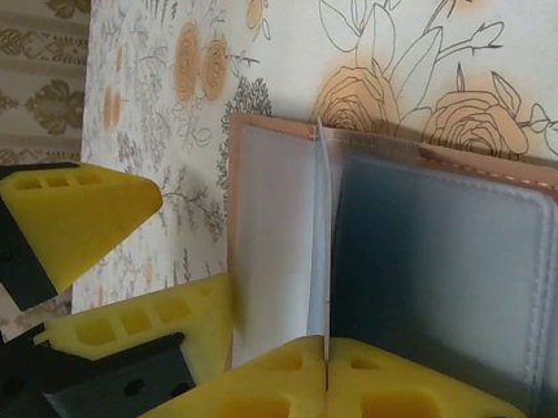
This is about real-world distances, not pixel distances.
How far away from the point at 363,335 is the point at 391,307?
12 millimetres

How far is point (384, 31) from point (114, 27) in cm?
36.0

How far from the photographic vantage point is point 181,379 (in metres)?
0.160

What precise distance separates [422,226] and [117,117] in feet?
1.152

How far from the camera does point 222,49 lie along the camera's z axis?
0.691 ft

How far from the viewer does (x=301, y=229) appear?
140mm

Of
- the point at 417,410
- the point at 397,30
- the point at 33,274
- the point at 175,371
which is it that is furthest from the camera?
the point at 33,274

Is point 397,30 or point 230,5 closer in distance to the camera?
point 397,30

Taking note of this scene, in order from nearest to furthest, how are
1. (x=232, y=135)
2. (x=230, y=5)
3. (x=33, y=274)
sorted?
(x=232, y=135)
(x=230, y=5)
(x=33, y=274)

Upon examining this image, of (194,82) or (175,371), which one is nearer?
(175,371)

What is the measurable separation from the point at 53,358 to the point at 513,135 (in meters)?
0.128

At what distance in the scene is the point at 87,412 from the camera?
14.3cm

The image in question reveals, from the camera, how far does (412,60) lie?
11.0 cm

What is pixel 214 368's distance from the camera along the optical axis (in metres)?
0.170

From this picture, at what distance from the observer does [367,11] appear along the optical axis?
0.124m

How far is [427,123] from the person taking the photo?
0.107 meters

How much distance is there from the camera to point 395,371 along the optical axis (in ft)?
0.250

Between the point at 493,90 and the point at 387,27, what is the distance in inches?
1.45

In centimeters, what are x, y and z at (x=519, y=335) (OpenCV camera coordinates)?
(3.9, 2.1, 8.1)

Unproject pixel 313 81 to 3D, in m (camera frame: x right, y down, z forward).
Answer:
(0.010, -0.038, 0.147)

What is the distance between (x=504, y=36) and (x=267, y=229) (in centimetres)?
9.1

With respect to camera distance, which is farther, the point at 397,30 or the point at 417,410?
the point at 397,30

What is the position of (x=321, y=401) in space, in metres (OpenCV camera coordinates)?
(0.006, 0.026, 0.070)
